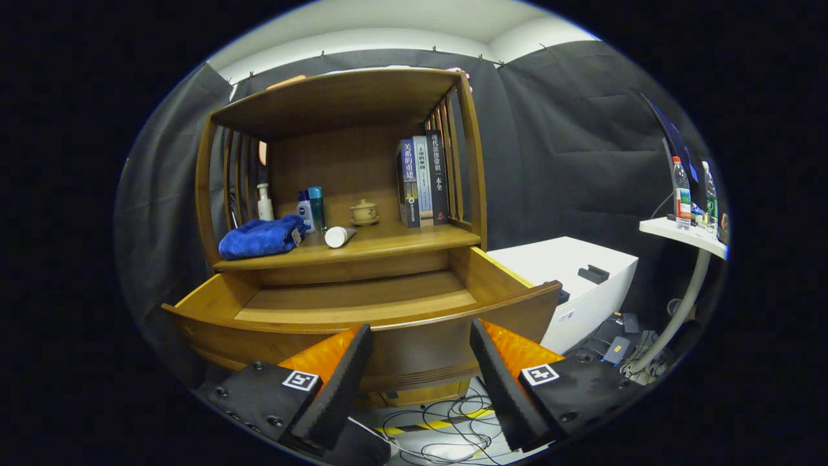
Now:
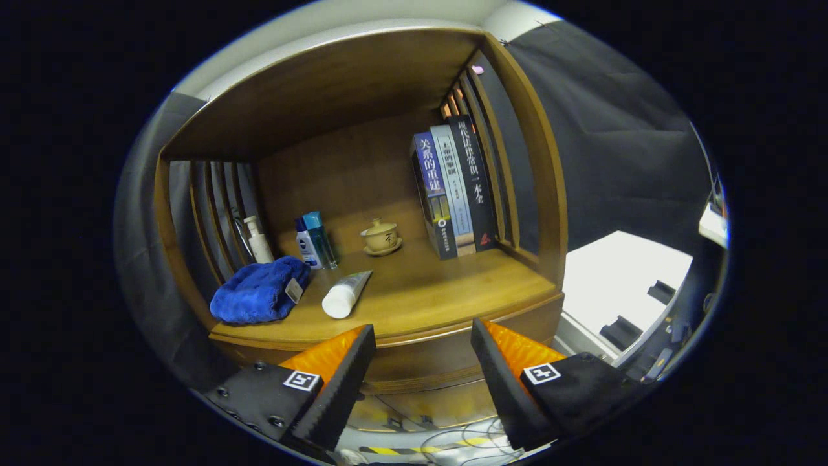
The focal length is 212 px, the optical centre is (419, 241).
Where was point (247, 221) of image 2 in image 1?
[259, 187]
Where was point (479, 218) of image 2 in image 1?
[438, 201]
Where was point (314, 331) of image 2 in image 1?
[314, 256]
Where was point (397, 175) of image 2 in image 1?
[383, 169]
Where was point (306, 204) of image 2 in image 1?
[309, 182]
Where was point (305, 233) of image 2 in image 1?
[306, 202]
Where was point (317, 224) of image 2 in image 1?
[319, 195]
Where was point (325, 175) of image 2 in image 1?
[327, 162]
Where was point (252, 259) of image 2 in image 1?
[258, 218]
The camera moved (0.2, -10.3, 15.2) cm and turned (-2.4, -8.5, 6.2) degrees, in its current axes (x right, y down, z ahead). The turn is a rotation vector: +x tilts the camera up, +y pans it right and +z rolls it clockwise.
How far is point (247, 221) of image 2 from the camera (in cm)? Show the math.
Match in image 1: (259, 187)
Lens distortion: too large to triangulate
Depth: about 39.6 cm
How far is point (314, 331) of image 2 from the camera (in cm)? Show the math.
Match in image 1: (314, 256)
Lens distortion: too large to triangulate
Depth: about 22.4 cm
